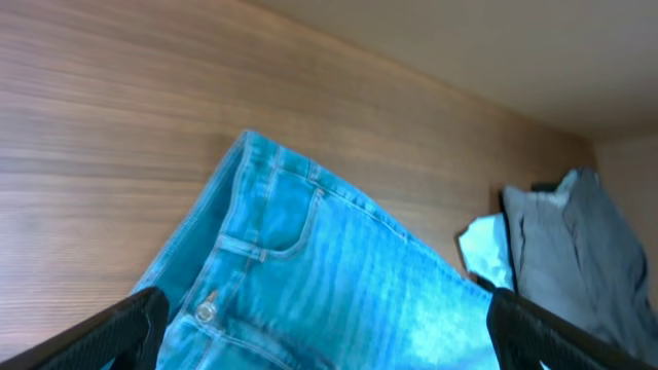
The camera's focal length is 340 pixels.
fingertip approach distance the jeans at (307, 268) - 21.8 centimeters
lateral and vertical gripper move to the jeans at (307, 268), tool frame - Left 2.4 centimeters, then down 17.0 centimeters
